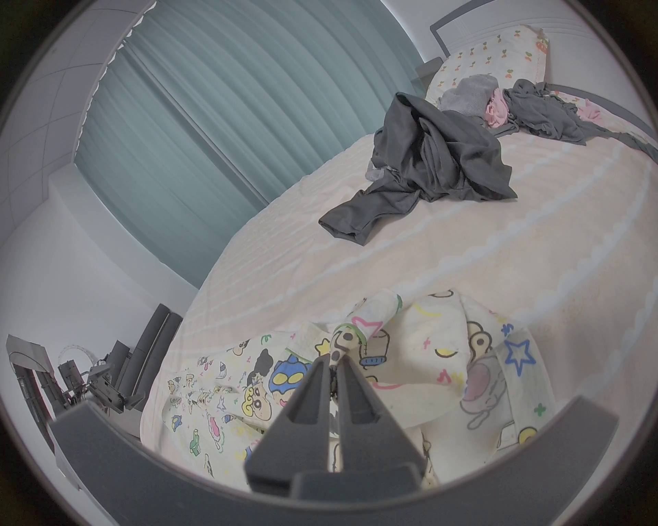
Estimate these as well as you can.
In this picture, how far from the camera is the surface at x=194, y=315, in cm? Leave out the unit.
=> 62.1
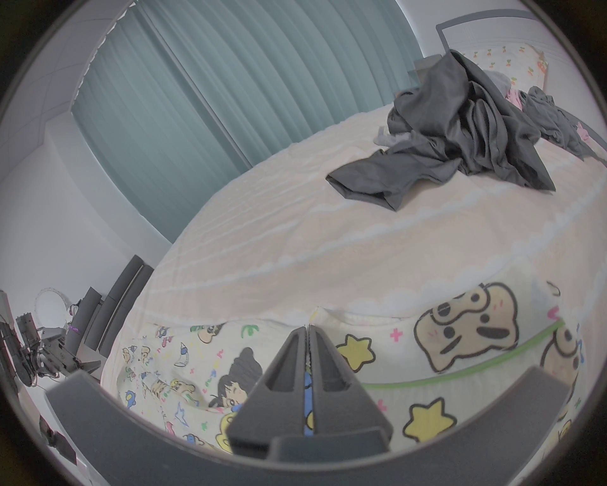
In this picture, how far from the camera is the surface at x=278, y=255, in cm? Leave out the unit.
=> 21.5
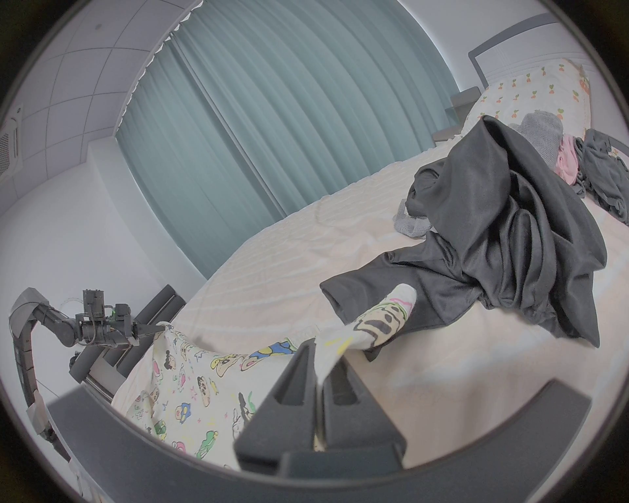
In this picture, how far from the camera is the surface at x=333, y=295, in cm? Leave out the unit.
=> 22.1
